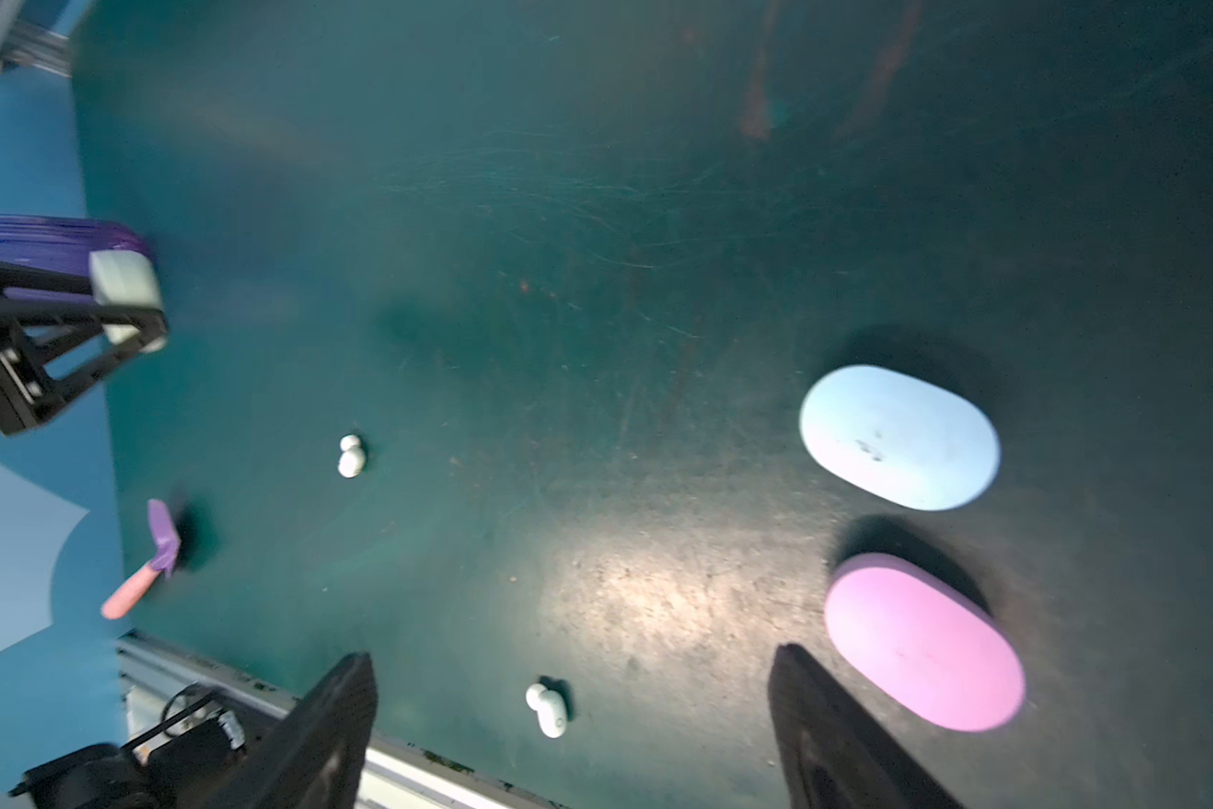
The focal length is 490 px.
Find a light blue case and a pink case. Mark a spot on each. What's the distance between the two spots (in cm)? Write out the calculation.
Light blue case: at (899, 436), depth ≈ 16.6 cm
Pink case: at (923, 651), depth ≈ 16.8 cm
Gap in the image plane ≈ 7.0 cm
Depth gap = 16.8 - 16.6 = 0.2 cm
Distance = √(gap in the image plane² + depth gap²) = √(7.0² + 0.2²) = 7.0 cm
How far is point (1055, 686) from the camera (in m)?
0.170
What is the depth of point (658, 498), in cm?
24.1
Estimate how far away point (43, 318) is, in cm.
24.8
